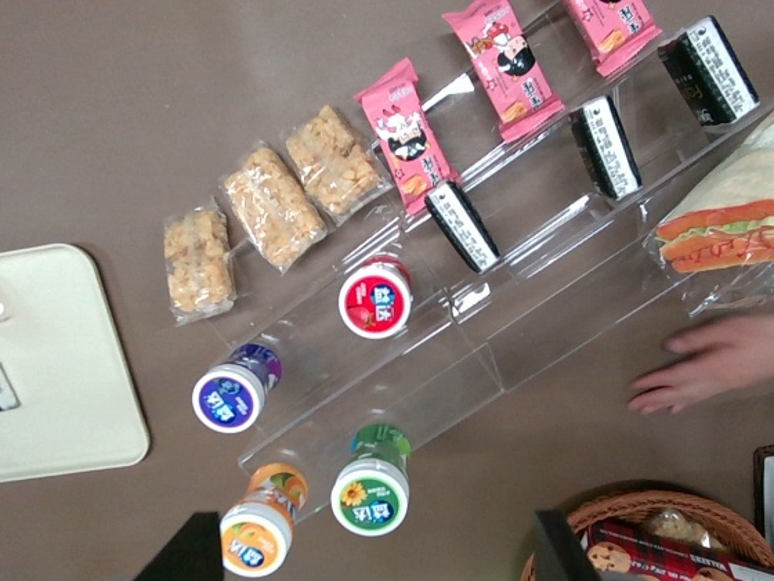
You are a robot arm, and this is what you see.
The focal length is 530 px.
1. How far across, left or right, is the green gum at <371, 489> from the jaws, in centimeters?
left 2.4 cm
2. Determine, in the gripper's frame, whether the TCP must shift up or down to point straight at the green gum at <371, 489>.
down
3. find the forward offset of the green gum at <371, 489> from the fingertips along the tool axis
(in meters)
0.212 m
